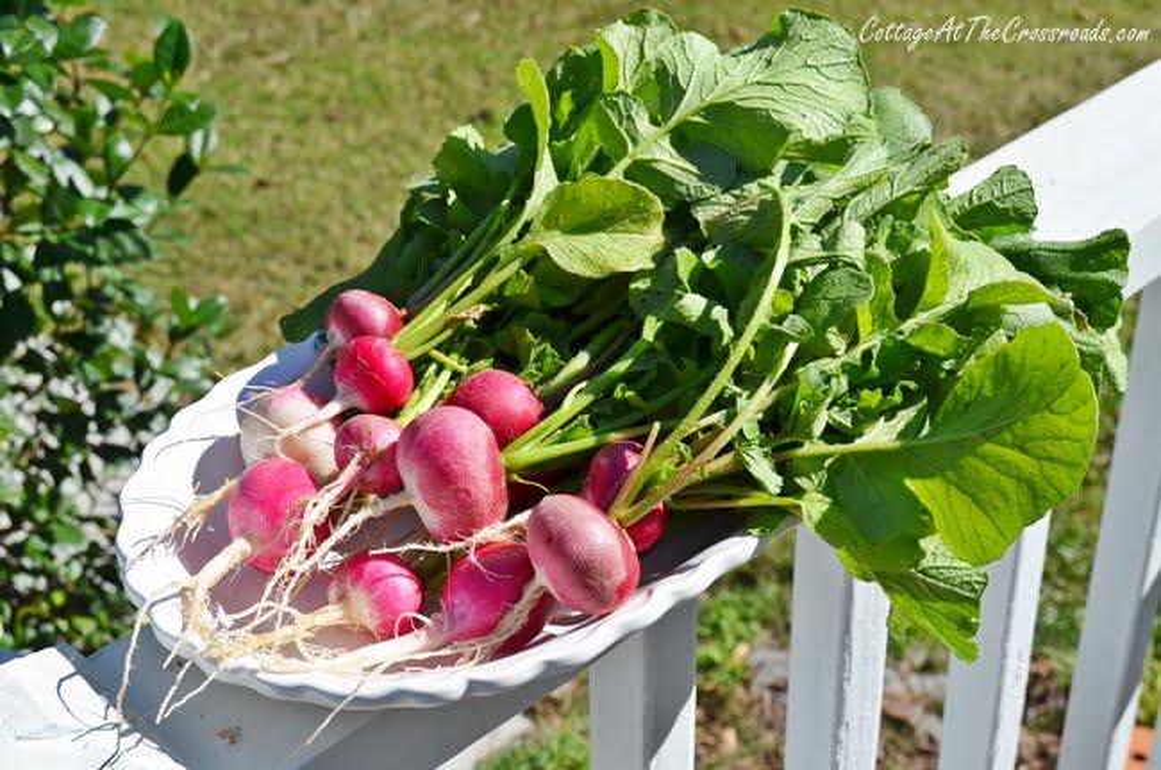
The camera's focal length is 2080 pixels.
- What depth does the camera see the white platter at? A rough figure will do. Use a full sentence.
- The white platter has a depth from the camera of 863 millimetres.
- What's the range from the camera to the red radish seen at [461, 615]? A rough figure will do. Use a full sentence.
- The range from the camera to the red radish seen at [461, 615] is 773 millimetres.
- how far apart the white platter seen at [218, 460] and the green leaf seen at [738, 86]
A rough figure will do. Use a full sentence.
- distance from the white platter seen at [218, 460] to the green leaf seen at [738, 86] is roughly 269 millimetres
- Find the distance between the red radish seen at [461, 615] and the radish bunch seen at [667, 361]. A rough figure will do. Use a full sentence.
- The red radish seen at [461, 615] and the radish bunch seen at [667, 361] are 139 millimetres apart.
- Taking 2000 millimetres as the threshold, is the spot at [447, 209] beyond it from the camera? Yes or no?
- no
